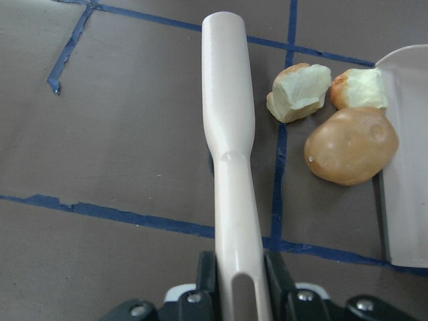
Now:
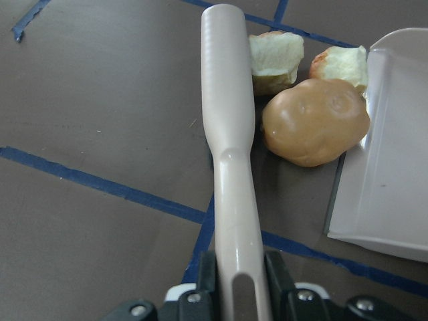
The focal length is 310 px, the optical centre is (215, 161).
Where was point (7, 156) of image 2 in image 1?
[82, 211]
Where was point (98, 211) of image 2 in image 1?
[178, 252]
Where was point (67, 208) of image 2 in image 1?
[150, 253]
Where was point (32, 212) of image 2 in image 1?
[120, 262]
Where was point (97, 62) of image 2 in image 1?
[139, 106]
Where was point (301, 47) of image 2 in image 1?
[329, 77]
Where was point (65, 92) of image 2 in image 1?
[117, 140]
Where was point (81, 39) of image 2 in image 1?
[118, 84]
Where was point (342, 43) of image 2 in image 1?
[352, 59]
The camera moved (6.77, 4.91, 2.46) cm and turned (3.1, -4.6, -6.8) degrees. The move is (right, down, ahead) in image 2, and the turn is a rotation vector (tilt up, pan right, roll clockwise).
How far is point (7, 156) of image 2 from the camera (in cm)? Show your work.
In image 1: (82, 211)
Lens distortion: small
Without the rotation = (82, 211) rotated by (-3.1, 4.6, 6.8) degrees = (104, 212)
Shift in x = 104 - 7 = 97 px
Pixels from centre = 104 - 215 = -111 px
Depth = (focal length * move right - pixels from centre * move ahead) / shift = (310 * 6.77 - (-111) * 2.46) / 97 = (2098.7 - (-273.06)) / 97 = 2371.76 / 97 = 24.5 cm
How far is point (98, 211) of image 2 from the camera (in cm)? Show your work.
In image 1: (178, 252)
Lens distortion: small
Without the rotation = (178, 252) rotated by (-3.1, 4.6, 6.8) degrees = (191, 266)
Shift in x = 191 - 98 = 93 px
Pixels from centre = 191 - 215 = -24 px
Depth = (focal length * move right - pixels from centre * move ahead) / shift = (310 * 6.77 - (-24) * 2.46) / 93 = (2098.7 - (-59.04)) / 93 = 2157.74 / 93 = 23.2 cm
